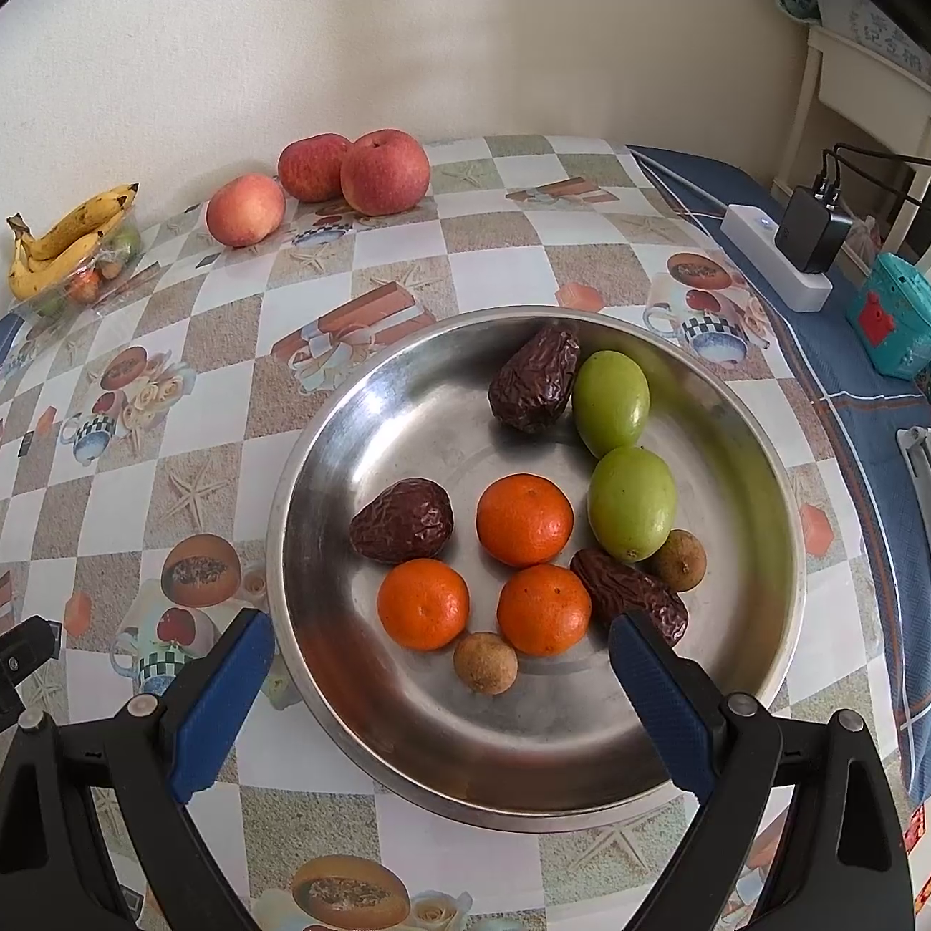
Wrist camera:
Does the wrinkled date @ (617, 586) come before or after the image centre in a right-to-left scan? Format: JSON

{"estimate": "before"}

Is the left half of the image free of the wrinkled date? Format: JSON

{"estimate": "yes"}

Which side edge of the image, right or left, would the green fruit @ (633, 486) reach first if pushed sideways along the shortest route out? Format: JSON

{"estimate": "right"}

